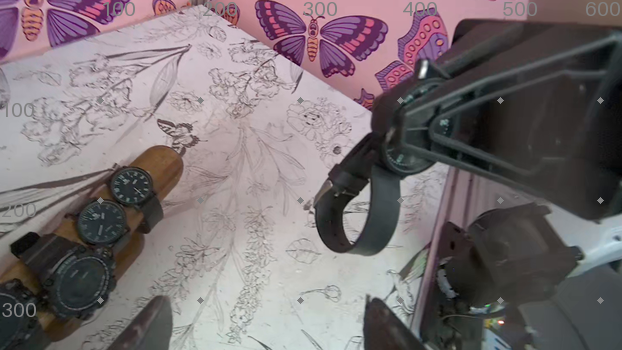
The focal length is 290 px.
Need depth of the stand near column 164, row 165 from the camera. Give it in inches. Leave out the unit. 13.0
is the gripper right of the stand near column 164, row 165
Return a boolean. true
